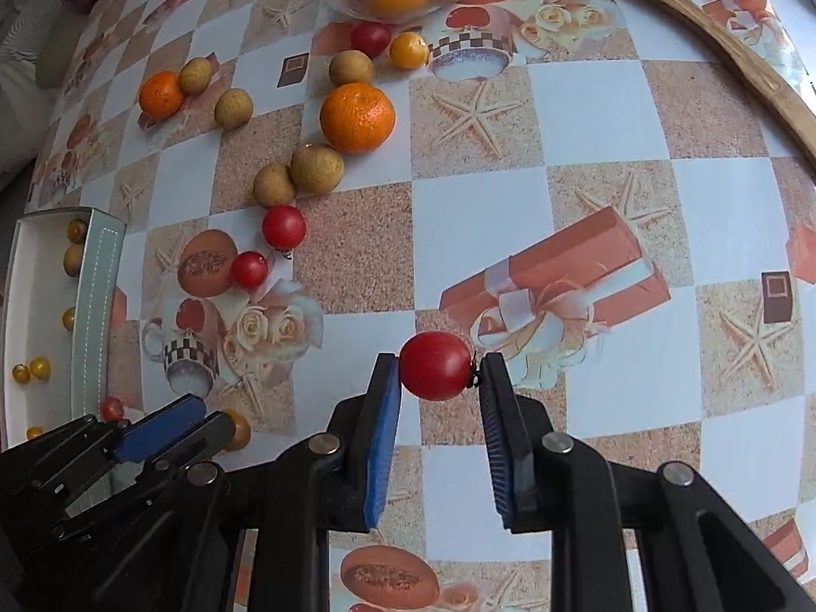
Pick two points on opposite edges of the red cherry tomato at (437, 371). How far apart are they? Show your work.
Physical size ≈ 2.2 cm
Edges: (437, 331), (437, 401)
Apparent size = 401 - 331 = 70 px
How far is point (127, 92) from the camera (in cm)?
27.7
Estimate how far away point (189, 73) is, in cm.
22.7
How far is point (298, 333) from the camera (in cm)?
19.4
